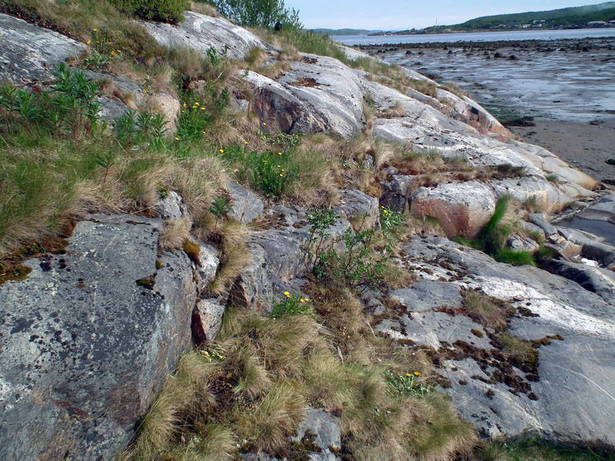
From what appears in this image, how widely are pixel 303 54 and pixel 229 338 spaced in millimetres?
10168

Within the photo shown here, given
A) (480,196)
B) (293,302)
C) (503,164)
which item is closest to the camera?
(293,302)

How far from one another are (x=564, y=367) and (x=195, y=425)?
361cm

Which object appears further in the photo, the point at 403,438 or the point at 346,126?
the point at 346,126

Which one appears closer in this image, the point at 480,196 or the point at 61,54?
the point at 61,54

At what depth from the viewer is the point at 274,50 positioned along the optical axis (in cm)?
1040

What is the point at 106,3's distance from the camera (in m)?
7.29

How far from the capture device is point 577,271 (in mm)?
6145

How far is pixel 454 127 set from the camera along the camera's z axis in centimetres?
1165

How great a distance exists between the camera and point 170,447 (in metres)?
2.46

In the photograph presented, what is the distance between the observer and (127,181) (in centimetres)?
337

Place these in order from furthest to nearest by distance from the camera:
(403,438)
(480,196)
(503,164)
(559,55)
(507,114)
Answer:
(559,55), (507,114), (503,164), (480,196), (403,438)

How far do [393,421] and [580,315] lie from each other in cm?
338

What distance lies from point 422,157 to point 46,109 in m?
6.74

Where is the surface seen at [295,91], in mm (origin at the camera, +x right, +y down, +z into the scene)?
(-256, -2970, 7969)

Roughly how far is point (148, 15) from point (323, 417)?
8.38 m

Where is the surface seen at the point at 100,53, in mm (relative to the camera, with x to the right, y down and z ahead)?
(-3218, -2749, 5812)

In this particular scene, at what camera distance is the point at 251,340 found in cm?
331

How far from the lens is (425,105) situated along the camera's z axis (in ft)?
39.8

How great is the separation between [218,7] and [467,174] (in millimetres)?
12572

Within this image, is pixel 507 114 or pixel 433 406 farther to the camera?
pixel 507 114

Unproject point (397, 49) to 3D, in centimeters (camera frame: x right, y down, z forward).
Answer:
(1766, -3549, 7325)

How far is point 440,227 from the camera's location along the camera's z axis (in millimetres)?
7047
